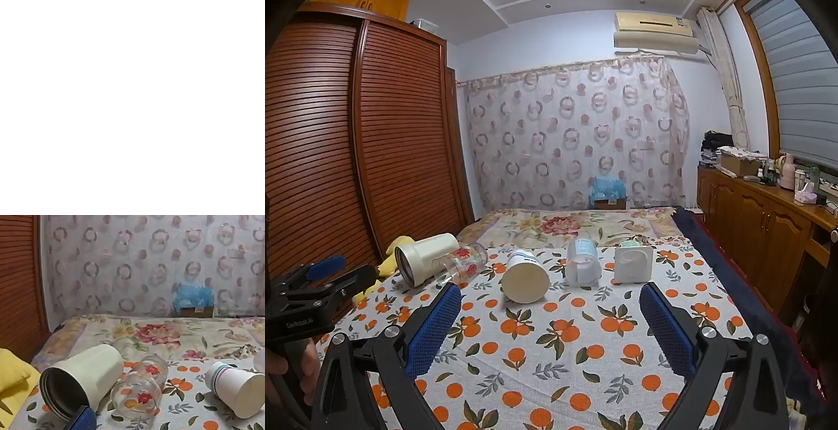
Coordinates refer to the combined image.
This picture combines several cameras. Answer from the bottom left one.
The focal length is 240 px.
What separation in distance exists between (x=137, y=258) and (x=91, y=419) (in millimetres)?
2158

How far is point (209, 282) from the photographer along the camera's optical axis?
216.1cm

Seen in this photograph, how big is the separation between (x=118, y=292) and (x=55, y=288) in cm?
66.2

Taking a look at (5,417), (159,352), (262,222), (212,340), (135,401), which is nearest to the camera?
(135,401)

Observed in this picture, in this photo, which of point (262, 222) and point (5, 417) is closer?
point (5, 417)

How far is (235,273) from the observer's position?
81.89 inches

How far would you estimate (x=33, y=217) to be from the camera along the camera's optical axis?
115.9 cm

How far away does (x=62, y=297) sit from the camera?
2340 millimetres

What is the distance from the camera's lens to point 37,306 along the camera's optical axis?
4.270ft

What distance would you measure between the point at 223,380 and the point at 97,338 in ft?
3.34

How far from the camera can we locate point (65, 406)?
342mm

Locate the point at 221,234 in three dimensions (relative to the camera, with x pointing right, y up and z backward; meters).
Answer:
(0.800, 0.856, -2.001)

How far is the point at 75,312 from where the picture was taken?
2373 mm

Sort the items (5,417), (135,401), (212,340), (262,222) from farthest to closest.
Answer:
(262,222), (212,340), (5,417), (135,401)

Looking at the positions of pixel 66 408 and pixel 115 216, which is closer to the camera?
pixel 66 408

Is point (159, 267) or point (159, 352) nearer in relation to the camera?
point (159, 352)

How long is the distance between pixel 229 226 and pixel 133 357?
64.92 inches

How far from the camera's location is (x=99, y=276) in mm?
2246

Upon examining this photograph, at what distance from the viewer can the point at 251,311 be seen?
2136 millimetres

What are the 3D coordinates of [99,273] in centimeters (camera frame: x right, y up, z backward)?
(-33.6, 47.1, -223.8)

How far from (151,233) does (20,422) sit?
204.3 centimetres

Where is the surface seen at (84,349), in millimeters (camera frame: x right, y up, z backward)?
(-234, -126, -1126)

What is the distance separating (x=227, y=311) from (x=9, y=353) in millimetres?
2049
